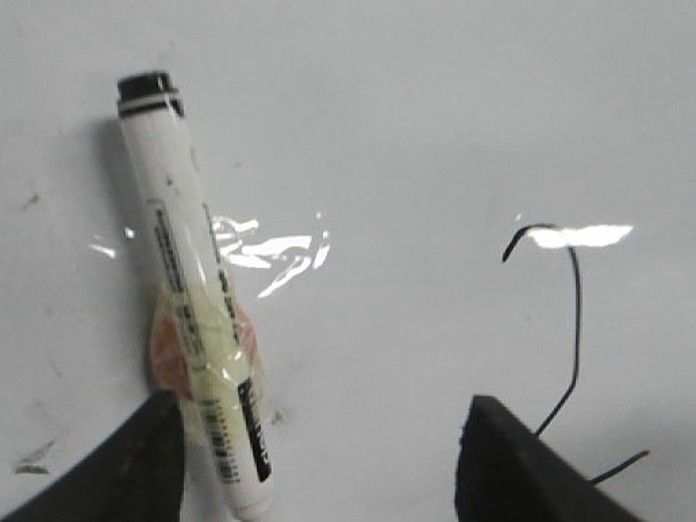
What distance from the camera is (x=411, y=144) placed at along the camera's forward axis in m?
0.215

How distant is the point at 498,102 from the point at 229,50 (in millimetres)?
93

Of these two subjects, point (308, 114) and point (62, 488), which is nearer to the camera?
point (62, 488)

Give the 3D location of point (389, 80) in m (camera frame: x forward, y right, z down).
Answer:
(0.208, 0.013, -0.056)

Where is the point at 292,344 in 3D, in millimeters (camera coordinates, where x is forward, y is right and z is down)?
(209, -17, 26)

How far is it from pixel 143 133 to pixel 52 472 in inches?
3.87

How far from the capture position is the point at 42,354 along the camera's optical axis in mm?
178

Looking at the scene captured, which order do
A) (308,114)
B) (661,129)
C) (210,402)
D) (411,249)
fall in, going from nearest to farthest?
(210,402) → (308,114) → (411,249) → (661,129)

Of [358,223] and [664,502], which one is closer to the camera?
[358,223]

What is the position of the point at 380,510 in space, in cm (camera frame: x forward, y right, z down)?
(23.2, 1.1, 8.6)

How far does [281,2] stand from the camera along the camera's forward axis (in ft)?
0.623

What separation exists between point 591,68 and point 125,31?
0.159m

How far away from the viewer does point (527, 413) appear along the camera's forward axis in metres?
0.252

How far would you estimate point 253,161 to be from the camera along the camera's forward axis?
0.195 meters

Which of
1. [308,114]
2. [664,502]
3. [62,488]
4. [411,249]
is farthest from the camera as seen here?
[664,502]

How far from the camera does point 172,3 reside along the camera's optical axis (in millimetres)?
178

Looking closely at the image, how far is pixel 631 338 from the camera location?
0.878ft

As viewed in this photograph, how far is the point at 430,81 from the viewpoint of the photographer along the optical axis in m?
0.214

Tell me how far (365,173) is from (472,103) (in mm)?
45

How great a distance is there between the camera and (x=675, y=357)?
0.279 m

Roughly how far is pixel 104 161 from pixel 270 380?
8.2 cm

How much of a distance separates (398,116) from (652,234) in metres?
0.120

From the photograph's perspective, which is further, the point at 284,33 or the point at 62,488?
the point at 284,33
